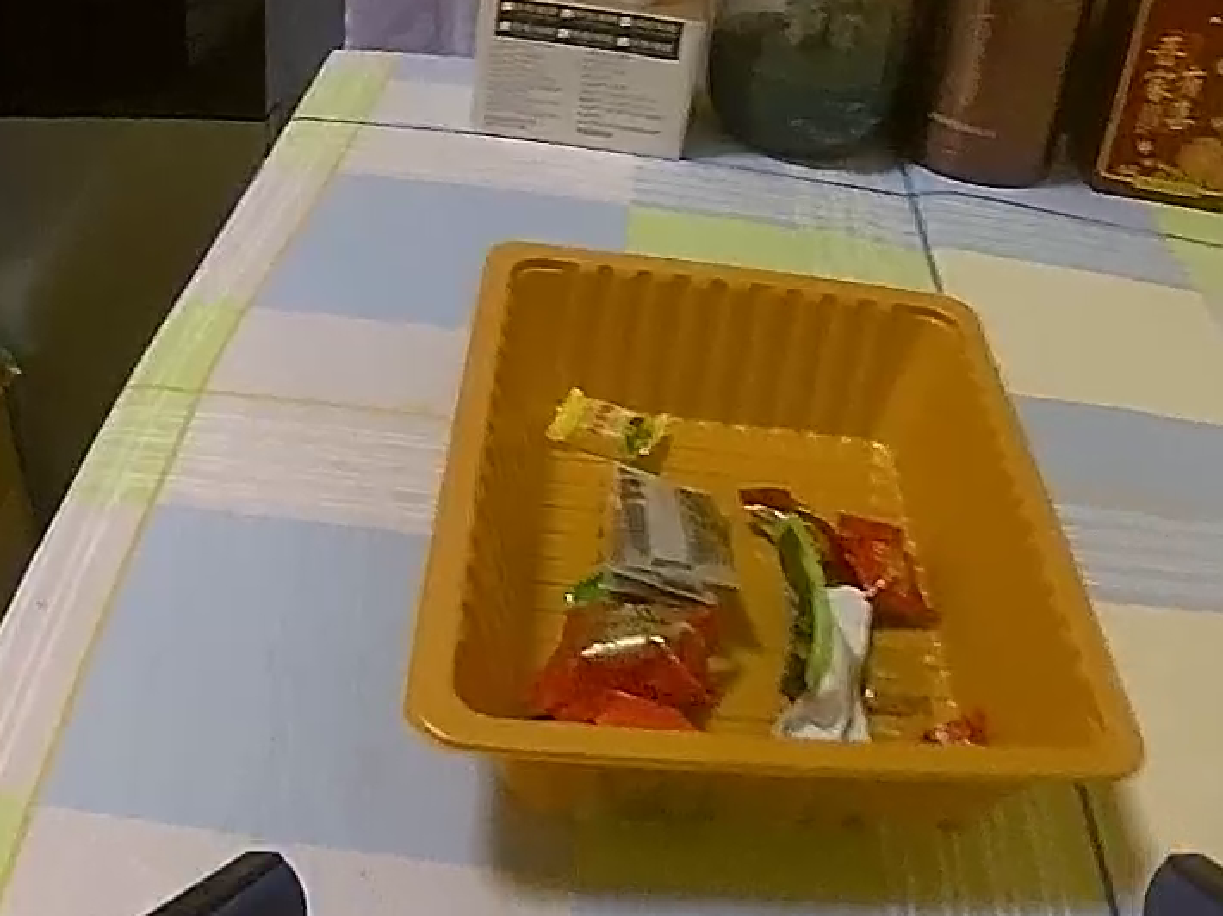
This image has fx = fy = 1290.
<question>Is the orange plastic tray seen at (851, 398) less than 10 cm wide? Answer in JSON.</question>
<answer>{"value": false}</answer>
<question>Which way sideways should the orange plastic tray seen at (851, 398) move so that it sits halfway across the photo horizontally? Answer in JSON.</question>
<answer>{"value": "left"}</answer>
